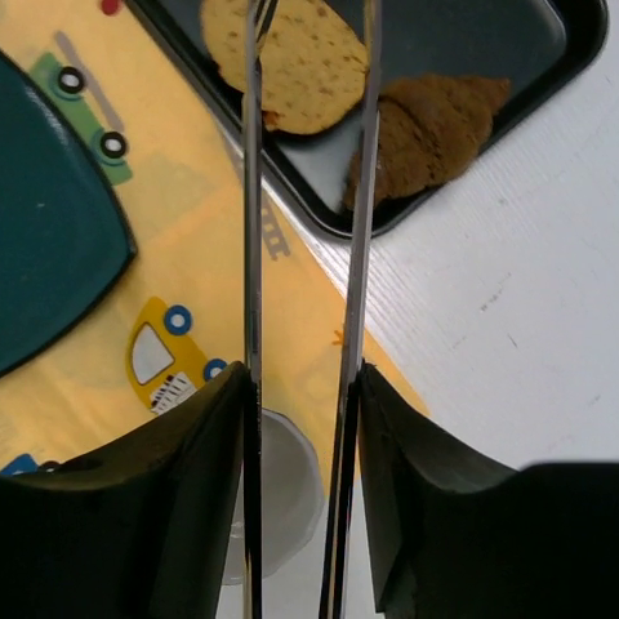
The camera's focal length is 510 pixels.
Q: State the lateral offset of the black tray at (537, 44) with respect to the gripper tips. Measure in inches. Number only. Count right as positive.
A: +5.9
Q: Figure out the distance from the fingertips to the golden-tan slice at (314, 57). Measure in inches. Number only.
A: 9.1
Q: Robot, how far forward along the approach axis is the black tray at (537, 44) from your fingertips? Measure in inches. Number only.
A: 11.0
